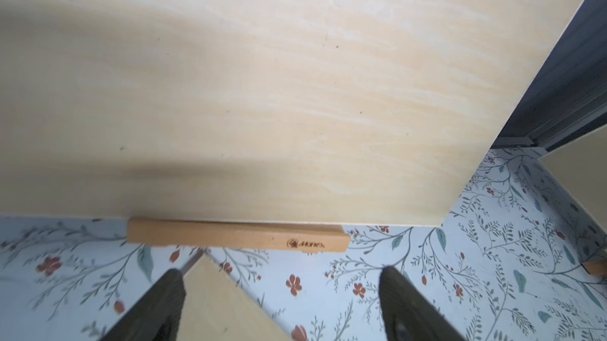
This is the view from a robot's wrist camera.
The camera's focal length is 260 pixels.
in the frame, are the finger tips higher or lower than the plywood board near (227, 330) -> higher
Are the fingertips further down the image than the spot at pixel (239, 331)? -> no
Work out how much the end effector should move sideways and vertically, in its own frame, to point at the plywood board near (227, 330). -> left by 4.4 centimeters, down by 15.0 centimeters
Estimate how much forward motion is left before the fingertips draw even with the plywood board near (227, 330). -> 6.2 centimeters
